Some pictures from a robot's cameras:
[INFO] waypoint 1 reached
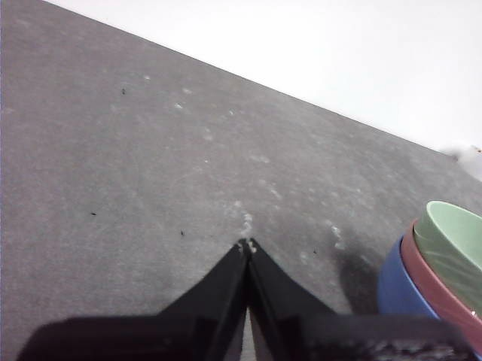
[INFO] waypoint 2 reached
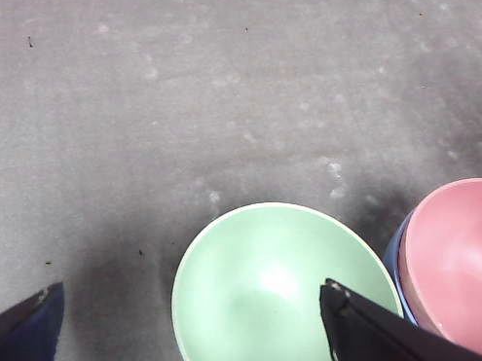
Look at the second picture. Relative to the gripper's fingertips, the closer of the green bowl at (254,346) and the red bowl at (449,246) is the green bowl.
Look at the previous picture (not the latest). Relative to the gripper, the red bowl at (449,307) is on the right.
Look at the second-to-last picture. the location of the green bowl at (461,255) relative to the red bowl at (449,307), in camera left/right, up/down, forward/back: 0.008 m to the right, 0.035 m up and 0.001 m forward
